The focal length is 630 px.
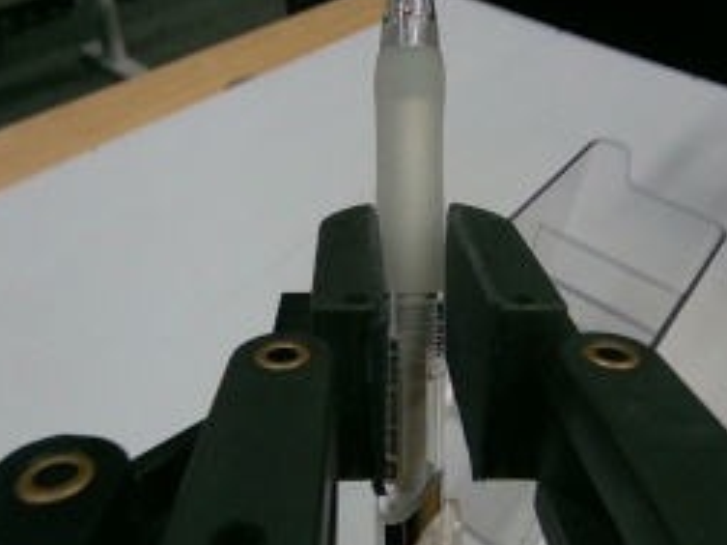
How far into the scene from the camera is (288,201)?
38.7 cm

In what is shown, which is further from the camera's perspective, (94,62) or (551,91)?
(94,62)

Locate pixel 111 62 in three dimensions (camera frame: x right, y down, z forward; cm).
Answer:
(-71.1, -59.3, 179.3)

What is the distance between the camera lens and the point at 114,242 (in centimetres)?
35.4

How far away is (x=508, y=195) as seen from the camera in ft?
1.309

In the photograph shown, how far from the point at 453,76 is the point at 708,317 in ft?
0.908

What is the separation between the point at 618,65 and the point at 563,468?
1.748ft

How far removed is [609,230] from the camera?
0.269 meters

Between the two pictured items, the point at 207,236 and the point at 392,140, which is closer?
the point at 392,140

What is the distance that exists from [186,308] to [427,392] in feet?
0.807

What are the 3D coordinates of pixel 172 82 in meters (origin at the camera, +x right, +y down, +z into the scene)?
(-0.156, -0.155, 0.520)

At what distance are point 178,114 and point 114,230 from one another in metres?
0.127

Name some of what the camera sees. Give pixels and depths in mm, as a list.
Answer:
- pen (409,160): 95 mm

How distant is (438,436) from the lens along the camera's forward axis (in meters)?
0.097

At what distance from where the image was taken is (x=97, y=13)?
1.723 metres

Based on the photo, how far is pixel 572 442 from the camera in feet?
0.238

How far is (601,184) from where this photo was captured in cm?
26.3

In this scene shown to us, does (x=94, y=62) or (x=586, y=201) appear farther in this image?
(x=94, y=62)
